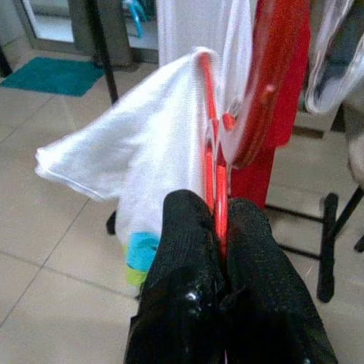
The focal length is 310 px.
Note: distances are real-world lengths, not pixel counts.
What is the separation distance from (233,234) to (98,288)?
871 millimetres

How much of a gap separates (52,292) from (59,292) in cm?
2.3

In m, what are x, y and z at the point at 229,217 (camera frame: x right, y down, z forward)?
(0.012, 0.009, 0.081)

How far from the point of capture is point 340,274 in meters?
0.82

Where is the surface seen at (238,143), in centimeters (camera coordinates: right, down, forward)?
(1.1, -0.8, 6.1)

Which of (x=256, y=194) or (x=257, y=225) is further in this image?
(x=256, y=194)

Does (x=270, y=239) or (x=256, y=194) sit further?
(x=256, y=194)

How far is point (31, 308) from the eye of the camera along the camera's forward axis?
0.84m

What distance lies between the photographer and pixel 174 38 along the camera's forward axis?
0.62 meters

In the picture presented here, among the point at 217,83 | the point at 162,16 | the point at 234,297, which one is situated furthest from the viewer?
the point at 162,16

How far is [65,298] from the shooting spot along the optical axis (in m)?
0.85

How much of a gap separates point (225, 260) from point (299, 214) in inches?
36.96

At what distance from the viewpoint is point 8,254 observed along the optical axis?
949mm

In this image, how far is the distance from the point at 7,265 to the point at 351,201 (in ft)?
3.19

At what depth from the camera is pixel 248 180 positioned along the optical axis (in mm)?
636

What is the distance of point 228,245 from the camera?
2.88 inches

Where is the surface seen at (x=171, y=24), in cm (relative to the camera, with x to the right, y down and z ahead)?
(-2.1, -31.5, 61.3)

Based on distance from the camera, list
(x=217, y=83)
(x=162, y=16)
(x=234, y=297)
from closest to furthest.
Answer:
1. (x=234, y=297)
2. (x=217, y=83)
3. (x=162, y=16)

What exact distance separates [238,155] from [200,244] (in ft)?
0.07

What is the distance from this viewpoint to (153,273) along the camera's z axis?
0.07m

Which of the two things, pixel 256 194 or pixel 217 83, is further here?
pixel 256 194

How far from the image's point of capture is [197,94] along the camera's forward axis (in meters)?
0.15
